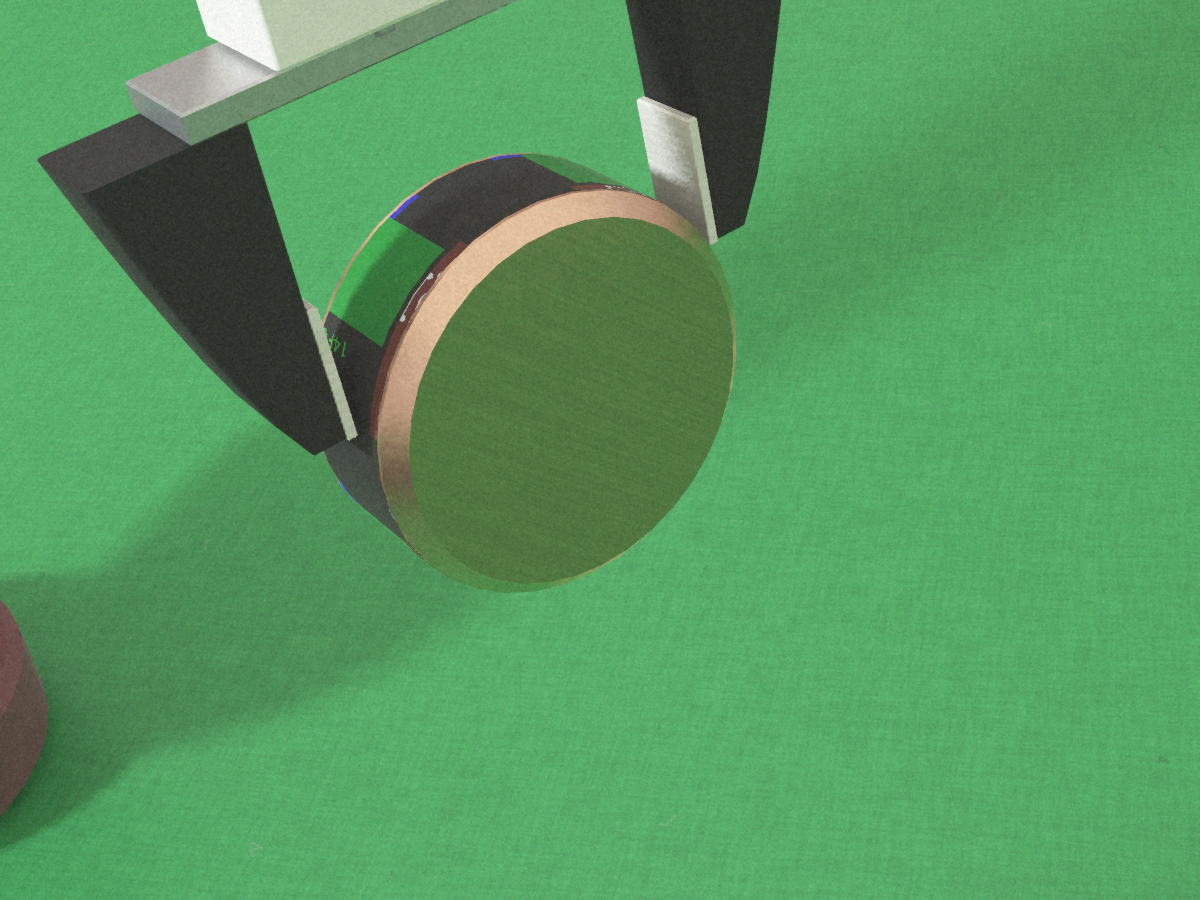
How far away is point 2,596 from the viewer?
685 mm

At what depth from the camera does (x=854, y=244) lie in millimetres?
798

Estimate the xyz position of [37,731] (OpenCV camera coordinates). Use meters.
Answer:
(-0.180, 0.090, 0.610)

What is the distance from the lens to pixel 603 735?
0.59m

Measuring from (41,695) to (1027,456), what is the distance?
0.34 m

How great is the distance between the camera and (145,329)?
82.1 centimetres

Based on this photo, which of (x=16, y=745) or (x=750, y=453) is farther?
(x=750, y=453)

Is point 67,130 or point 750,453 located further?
point 67,130

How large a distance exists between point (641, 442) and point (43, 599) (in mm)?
363

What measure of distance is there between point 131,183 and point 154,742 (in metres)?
0.34

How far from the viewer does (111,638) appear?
2.158 ft

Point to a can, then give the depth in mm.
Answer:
(528, 369), 362 mm

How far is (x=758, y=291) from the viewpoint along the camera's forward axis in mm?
779

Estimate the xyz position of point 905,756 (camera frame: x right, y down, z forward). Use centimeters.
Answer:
(9.1, 9.1, 56.5)

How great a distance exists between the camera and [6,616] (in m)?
0.62

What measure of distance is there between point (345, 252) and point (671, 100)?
48.9cm

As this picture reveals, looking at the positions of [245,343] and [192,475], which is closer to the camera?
[245,343]

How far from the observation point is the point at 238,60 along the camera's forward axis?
0.32 m
